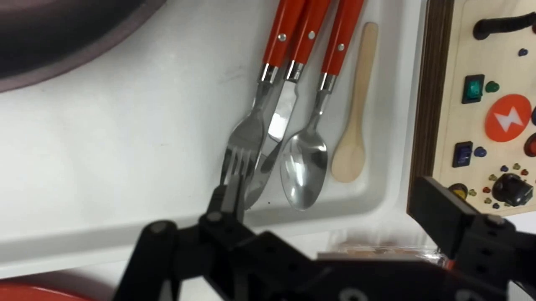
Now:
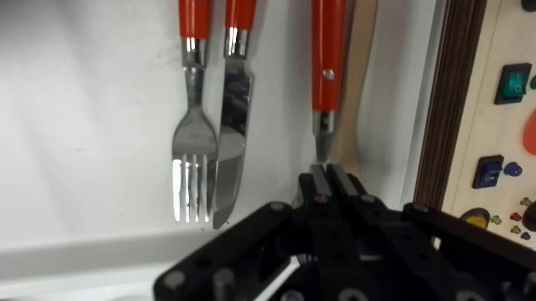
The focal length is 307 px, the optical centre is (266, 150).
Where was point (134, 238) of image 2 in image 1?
[195, 214]
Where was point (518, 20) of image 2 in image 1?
[472, 45]
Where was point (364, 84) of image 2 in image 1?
[370, 92]
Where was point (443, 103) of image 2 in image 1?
[426, 104]
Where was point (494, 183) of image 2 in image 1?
[467, 163]
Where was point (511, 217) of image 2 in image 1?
[483, 190]
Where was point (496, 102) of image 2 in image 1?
[462, 102]
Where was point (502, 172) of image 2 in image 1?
[473, 154]
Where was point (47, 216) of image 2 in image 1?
[132, 197]
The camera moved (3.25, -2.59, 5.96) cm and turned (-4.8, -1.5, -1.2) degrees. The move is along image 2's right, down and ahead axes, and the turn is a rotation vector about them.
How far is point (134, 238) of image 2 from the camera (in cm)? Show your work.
Same point in image 1: (195, 214)
Lens distortion: small
Without the rotation = (195, 214) rotated by (4.8, 1.5, 1.2) degrees = (203, 186)
Parallax in x = 203 − 134 = 69 px
Pixels from centre = 203 − 266 = -63 px
Depth = (focal length × move right − pixels from centre × move ahead) / parallax = (307 × 3.25 − (-63) × 5.96) / 69 = (997.75 − (-375.48)) / 69 = 1373.23 / 69 = 19.9 cm
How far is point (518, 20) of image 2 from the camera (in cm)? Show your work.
Same point in image 1: (472, 45)
Lens distortion: small
Without the rotation = (472, 45) rotated by (4.8, 1.5, 1.2) degrees = (494, 18)
Parallax in x = 494 − 518 = -24 px
Pixels from centre = 494 − 266 = 228 px
Depth = (focal length × move right − pixels from centre × move ahead) / parallax = (307 × 3.25 − 228 × 5.96) / (-24) = (997.75 − 1358.88) / (-24) = -361.13 / (-24) = 15.0 cm
